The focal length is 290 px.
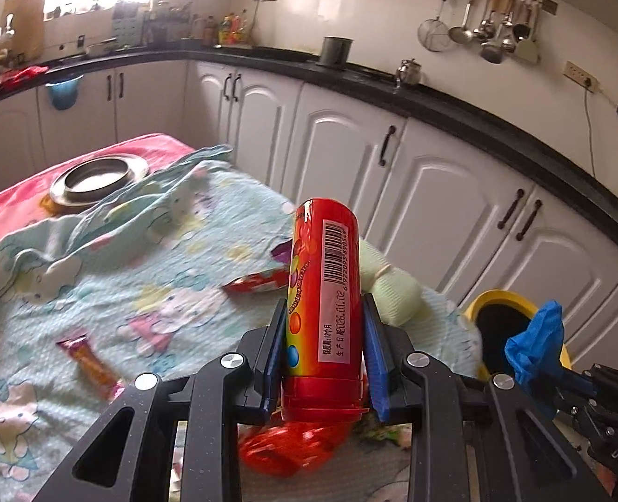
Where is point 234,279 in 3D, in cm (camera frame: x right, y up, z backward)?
(-8.6, -3.2, -32.1)

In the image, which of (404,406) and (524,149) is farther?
(524,149)

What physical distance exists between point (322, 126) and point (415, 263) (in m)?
0.546

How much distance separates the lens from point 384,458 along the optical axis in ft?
0.633

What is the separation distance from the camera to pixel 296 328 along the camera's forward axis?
0.097 meters

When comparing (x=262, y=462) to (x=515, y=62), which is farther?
(x=515, y=62)

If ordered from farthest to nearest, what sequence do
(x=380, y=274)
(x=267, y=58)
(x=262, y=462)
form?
(x=267, y=58) > (x=380, y=274) > (x=262, y=462)

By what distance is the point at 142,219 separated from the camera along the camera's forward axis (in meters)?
0.326

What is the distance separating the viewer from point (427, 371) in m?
0.072

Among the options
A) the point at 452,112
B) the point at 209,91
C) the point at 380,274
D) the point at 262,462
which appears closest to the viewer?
the point at 262,462

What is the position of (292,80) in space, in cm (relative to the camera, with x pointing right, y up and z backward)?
(-6.5, 60.3, -88.6)

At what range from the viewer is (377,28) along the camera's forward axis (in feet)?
3.494

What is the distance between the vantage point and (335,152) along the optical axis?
2.975 feet

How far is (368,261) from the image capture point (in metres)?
0.338

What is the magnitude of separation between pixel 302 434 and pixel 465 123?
73.2 centimetres

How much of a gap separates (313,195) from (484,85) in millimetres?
899

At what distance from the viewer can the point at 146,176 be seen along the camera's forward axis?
16.25 inches

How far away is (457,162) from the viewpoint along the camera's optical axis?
2.177 feet

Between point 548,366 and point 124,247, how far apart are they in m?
0.420

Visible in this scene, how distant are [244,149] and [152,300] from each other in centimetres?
106.0

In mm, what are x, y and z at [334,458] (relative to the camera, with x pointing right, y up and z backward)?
(18, -170, -189)

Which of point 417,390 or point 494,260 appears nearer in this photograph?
point 417,390
